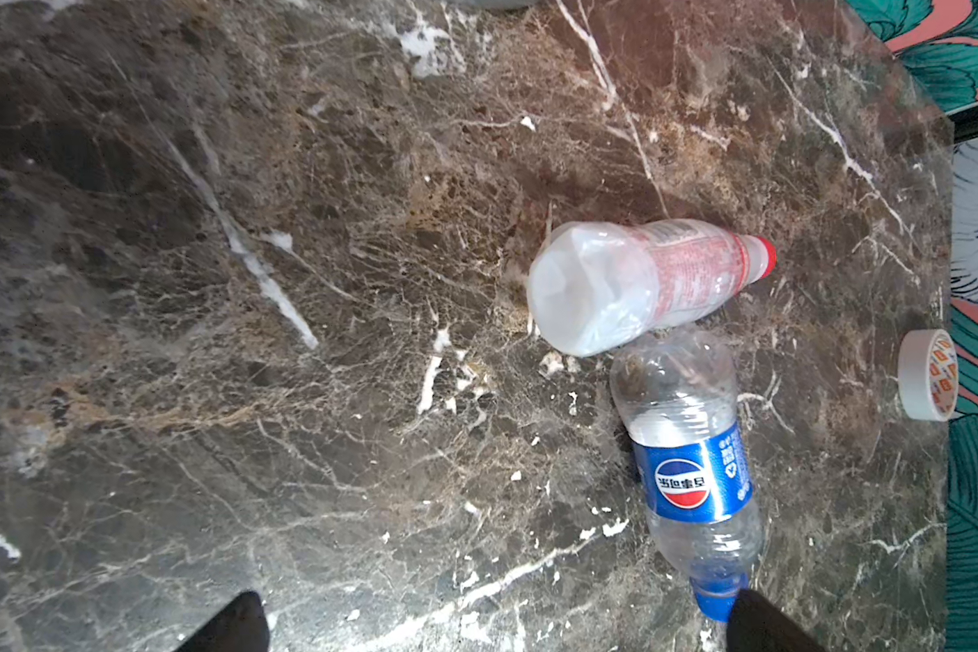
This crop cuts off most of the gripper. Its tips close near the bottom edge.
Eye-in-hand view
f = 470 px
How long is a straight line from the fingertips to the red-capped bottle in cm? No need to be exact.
About 15 cm
